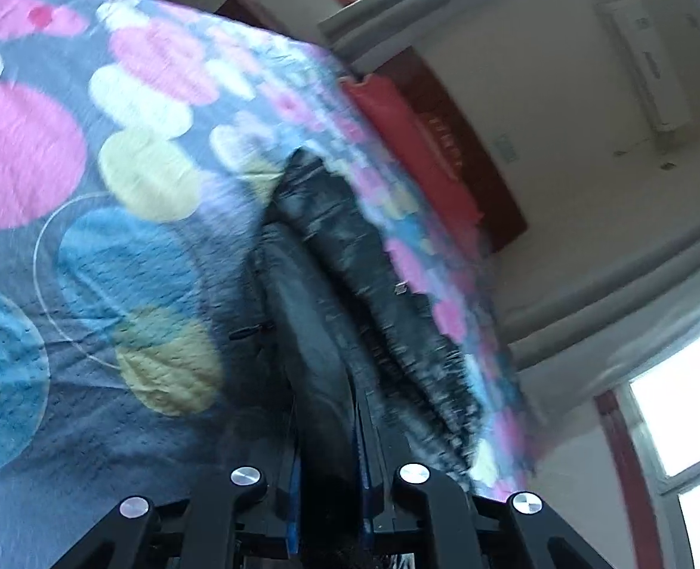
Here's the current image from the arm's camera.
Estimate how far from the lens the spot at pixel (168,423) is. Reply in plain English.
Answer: The spot at pixel (168,423) sits 0.18 m from the camera.
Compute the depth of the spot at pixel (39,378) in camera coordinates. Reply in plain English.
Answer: The spot at pixel (39,378) has a depth from the camera of 0.13 m.
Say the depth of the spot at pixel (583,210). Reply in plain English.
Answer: From where the picture was taken, the spot at pixel (583,210) is about 1.73 m away.
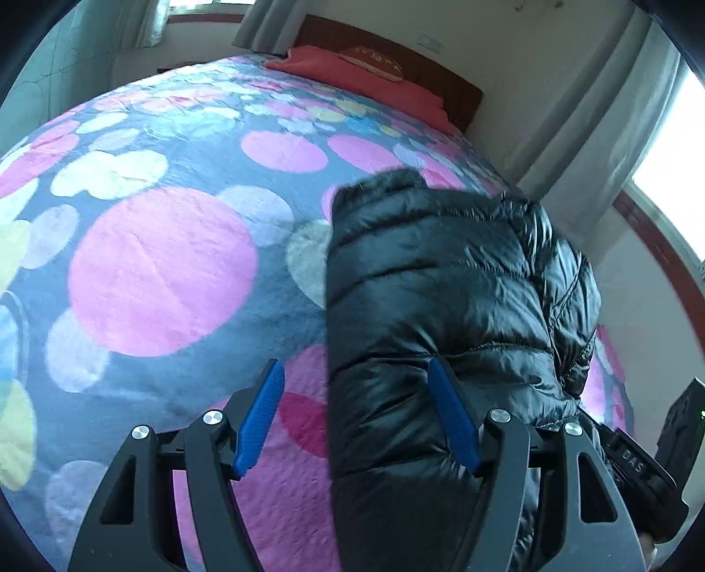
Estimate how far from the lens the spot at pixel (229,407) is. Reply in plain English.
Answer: The spot at pixel (229,407) sits 0.08 m from the camera.
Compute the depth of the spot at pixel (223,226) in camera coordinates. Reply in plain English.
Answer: The spot at pixel (223,226) has a depth from the camera of 0.21 m.
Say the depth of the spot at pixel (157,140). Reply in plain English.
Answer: From where the picture was taken, the spot at pixel (157,140) is about 0.23 m away.
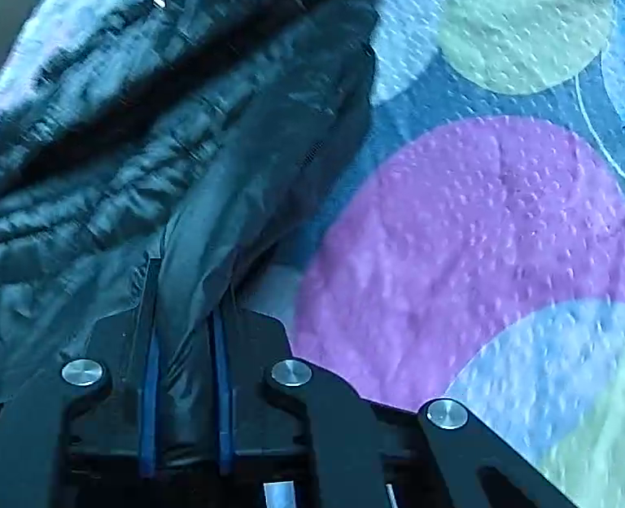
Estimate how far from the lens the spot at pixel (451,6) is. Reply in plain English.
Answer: The spot at pixel (451,6) sits 0.26 m from the camera.
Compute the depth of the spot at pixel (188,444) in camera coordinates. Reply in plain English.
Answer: The spot at pixel (188,444) has a depth from the camera of 0.08 m.
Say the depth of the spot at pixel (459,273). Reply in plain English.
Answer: From where the picture was taken, the spot at pixel (459,273) is about 0.20 m away.
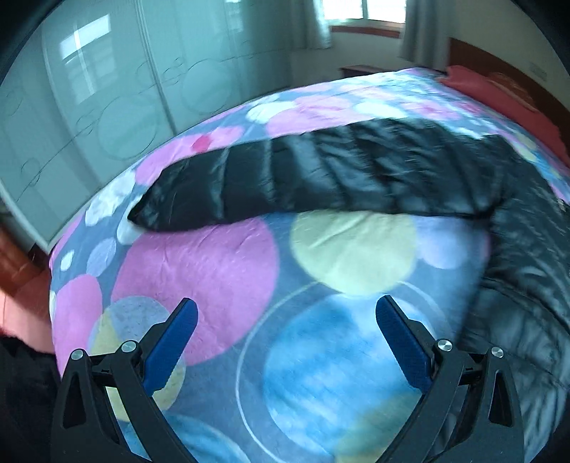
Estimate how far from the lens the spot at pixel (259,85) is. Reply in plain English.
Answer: The spot at pixel (259,85) sits 1.77 m from the camera.
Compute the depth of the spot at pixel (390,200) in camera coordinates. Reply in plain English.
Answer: The spot at pixel (390,200) has a depth from the camera of 0.17 m.
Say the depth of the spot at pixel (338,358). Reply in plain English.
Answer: From where the picture was taken, the spot at pixel (338,358) is about 0.11 m away.
